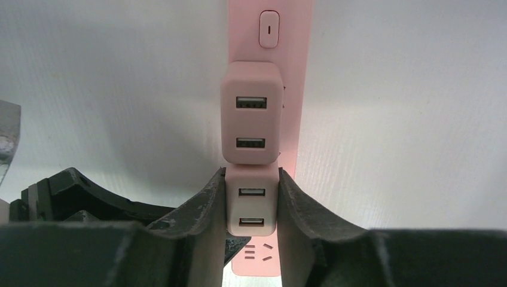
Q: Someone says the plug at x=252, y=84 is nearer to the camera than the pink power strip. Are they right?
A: Yes.
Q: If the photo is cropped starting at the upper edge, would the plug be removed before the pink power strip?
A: Yes.
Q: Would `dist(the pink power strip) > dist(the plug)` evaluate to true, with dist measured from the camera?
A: Yes.
